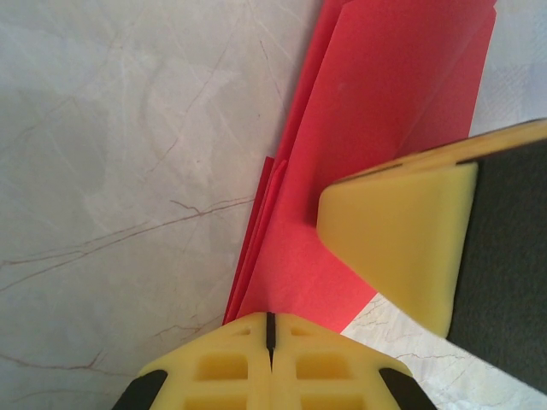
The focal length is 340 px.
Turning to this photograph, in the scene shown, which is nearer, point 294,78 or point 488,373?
point 294,78

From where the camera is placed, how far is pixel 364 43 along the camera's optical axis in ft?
0.324

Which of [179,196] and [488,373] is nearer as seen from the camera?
[179,196]

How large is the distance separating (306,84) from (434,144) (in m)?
0.066

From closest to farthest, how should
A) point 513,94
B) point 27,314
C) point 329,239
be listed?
point 27,314, point 329,239, point 513,94

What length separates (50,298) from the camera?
64 millimetres

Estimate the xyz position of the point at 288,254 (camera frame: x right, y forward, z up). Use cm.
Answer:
(0.6, 9.4, -1.3)

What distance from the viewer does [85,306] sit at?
0.068 m

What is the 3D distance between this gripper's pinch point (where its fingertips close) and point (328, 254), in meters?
0.029

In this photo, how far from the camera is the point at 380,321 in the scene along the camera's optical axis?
0.128m

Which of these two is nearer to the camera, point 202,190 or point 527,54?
point 202,190

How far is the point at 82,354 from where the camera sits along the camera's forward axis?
0.069 m

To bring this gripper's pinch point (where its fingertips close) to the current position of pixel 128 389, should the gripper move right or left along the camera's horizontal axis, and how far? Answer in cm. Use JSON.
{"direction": "left", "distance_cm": 2.5}

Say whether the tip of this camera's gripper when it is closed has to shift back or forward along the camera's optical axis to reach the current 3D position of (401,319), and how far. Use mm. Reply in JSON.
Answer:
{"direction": "forward", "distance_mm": 43}

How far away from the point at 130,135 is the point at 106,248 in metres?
0.024

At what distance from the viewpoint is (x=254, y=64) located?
0.269ft

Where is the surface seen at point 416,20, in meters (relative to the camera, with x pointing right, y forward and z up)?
(0.049, 0.110, 0.062)

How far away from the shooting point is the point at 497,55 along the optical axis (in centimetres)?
15.2

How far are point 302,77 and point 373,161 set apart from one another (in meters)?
0.037

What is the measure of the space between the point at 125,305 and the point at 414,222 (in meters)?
0.063

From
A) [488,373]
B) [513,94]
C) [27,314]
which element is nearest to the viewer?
[27,314]

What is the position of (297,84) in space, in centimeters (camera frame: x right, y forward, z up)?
(0.8, 9.0, 3.2)

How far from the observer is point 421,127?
122 millimetres

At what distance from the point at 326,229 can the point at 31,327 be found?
2.66 inches

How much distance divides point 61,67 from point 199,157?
0.031 m

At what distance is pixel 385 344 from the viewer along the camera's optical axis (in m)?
0.132

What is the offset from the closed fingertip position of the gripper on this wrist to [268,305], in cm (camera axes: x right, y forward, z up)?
(-0.1, 0.1, 0.7)
